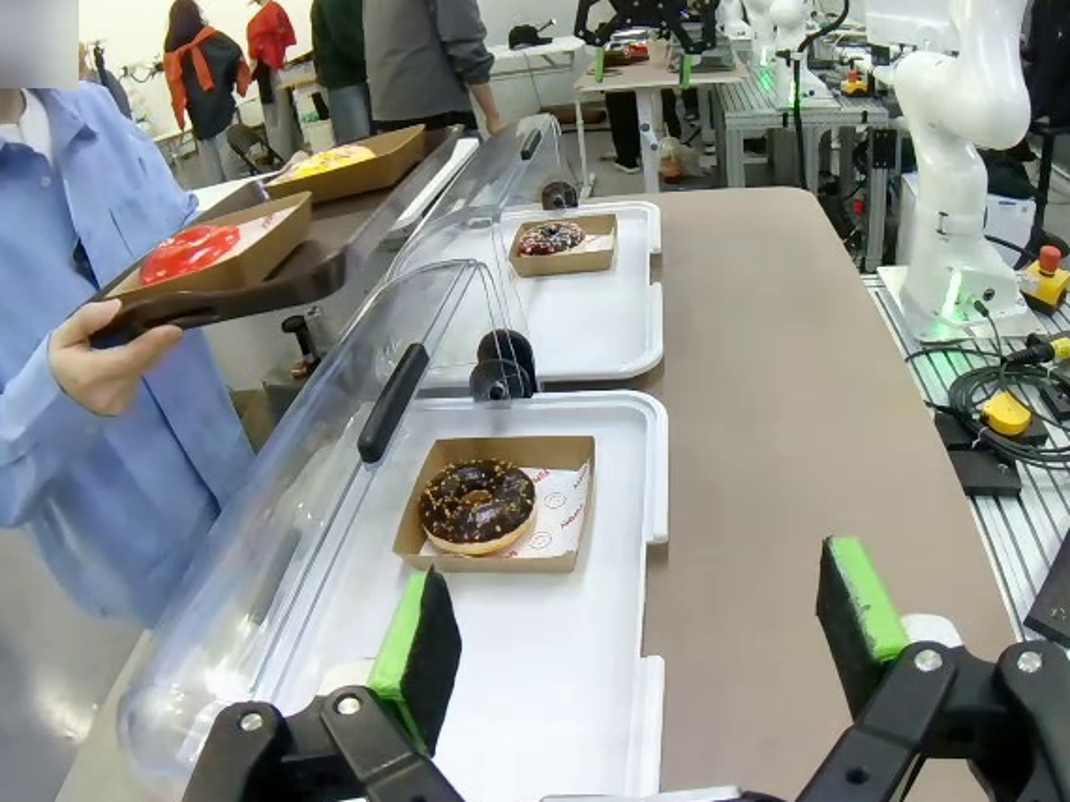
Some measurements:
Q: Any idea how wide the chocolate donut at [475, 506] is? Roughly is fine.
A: roughly 9 cm
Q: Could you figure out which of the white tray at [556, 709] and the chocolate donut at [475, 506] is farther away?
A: the chocolate donut
